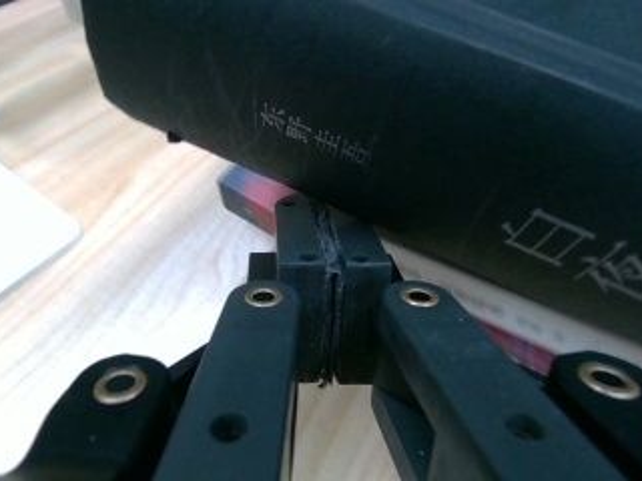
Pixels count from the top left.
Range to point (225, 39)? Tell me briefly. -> The distance between the lens and point (225, 39) is 7.9 cm.
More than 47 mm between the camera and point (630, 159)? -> Yes.
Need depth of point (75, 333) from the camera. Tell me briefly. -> The camera sees point (75, 333) at a depth of 15.8 cm.
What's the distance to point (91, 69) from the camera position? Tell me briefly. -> From the lens, point (91, 69) is about 27.5 cm away.
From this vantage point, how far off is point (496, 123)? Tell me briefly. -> Point (496, 123) lies at roughly 7.1 cm from the camera.
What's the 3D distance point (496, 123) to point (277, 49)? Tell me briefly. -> Measured in 3D, the distance from point (496, 123) to point (277, 49) is 3.9 cm.
